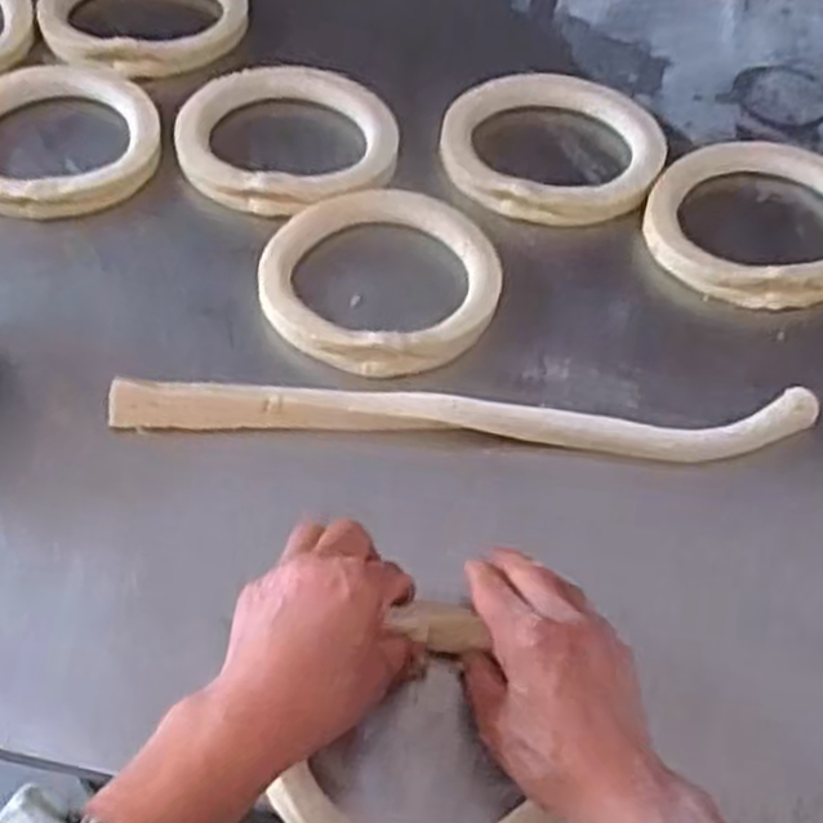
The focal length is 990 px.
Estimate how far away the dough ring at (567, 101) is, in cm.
79.2
